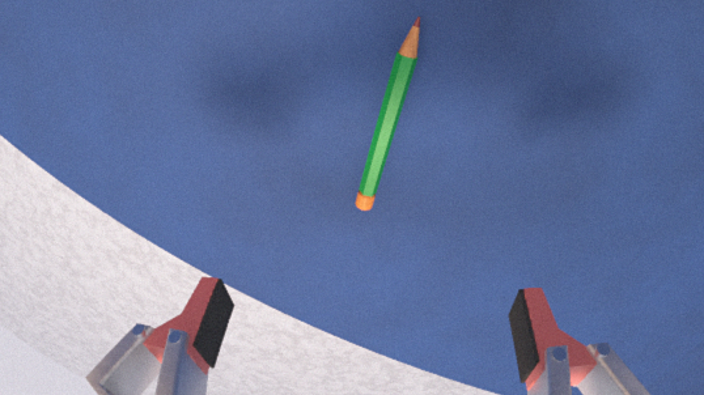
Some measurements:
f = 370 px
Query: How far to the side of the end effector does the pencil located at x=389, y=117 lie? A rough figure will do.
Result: 5 millimetres to the right
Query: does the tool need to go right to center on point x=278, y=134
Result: Nope
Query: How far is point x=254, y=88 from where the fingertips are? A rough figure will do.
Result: 106 millimetres
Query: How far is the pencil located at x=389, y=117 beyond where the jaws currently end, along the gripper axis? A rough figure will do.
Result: 73 millimetres
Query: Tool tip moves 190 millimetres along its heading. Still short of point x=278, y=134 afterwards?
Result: Nope
